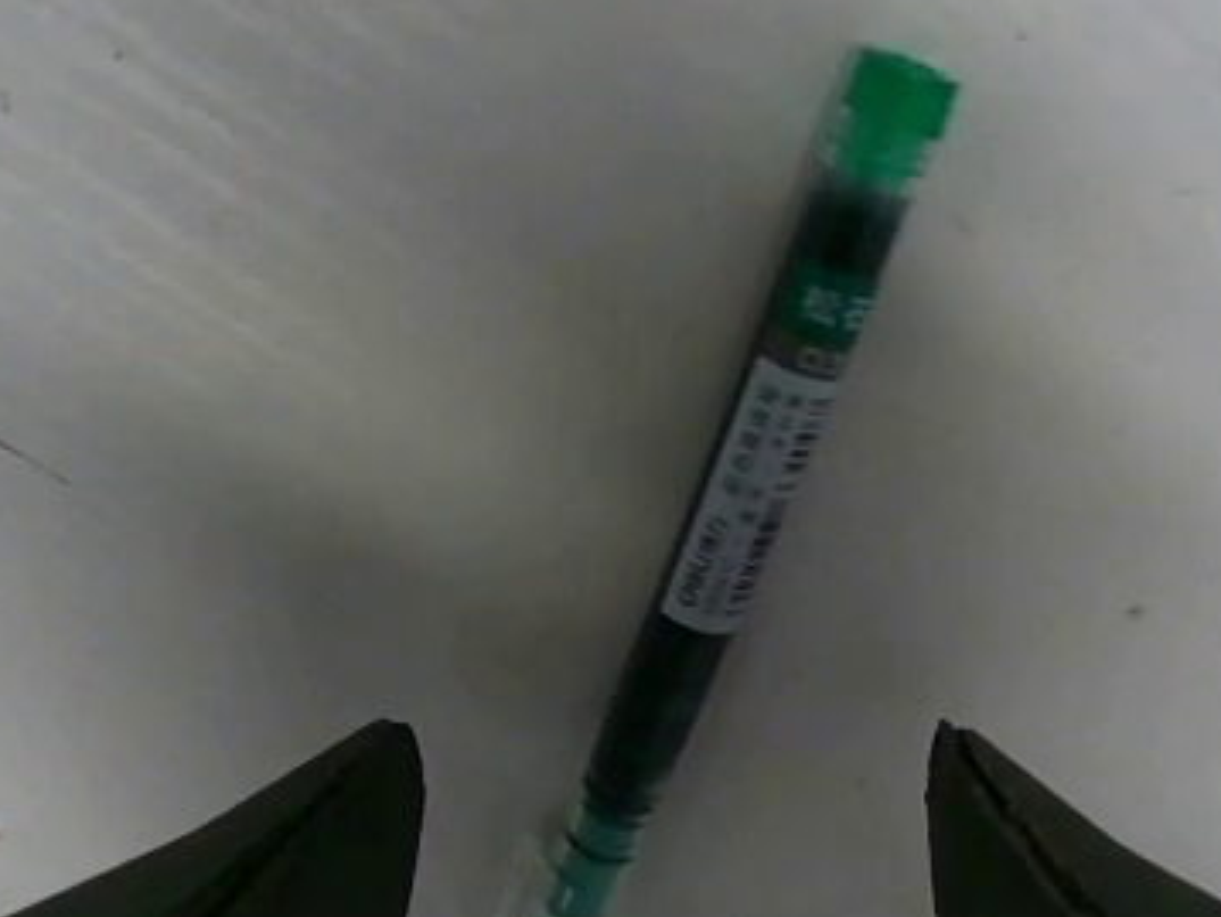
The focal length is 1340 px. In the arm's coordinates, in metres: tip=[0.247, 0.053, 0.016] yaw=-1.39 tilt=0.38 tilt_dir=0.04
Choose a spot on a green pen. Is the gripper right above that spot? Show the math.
Green pen: at (721, 547)
Spot straight below the gripper: (670, 743)
Offset right in the image ~ 0.005 m
Offset up in the image ~ 0.024 m
Image right, in the arm's axes = (cos(yaw), sin(yaw)) = (cos(-1.39), sin(-1.39)) = (0.180, -0.984)
Image up, in the arm's axes = (-sin(yaw), cos(yaw)) = (0.984, 0.180)
Move = offset right * image right + offset up * image up = 0.005 * (0.180, -0.984) + 0.024 * (0.984, 0.180) = (0.025, -0.001) m
New position = tip + move = (0.247, 0.053) + (0.025, -0.001) = (0.272, 0.052) m
Length of the move = sqrt(0.025**2 + (-0.001)**2) = 0.025 m
Lined up (within 0.02 m)? 0.025 >= 0.02, so no
